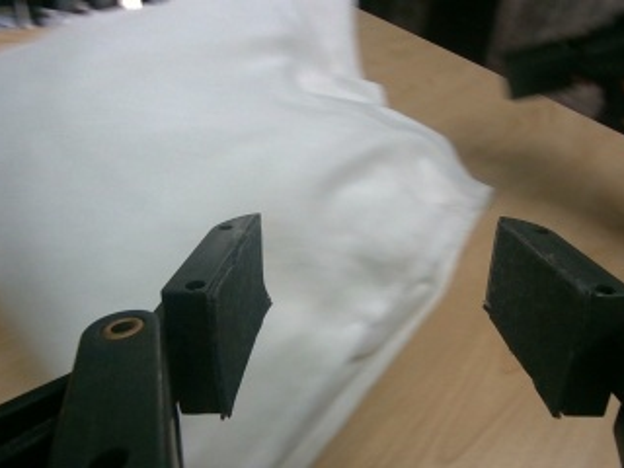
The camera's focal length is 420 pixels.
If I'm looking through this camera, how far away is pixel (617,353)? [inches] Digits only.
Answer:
2.7
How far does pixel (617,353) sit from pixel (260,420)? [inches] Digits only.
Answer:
5.5
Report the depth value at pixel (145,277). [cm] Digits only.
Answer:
21.8
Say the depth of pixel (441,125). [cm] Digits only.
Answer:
37.9
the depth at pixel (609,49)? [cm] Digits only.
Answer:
22.7
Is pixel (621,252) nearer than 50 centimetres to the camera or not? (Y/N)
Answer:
Y
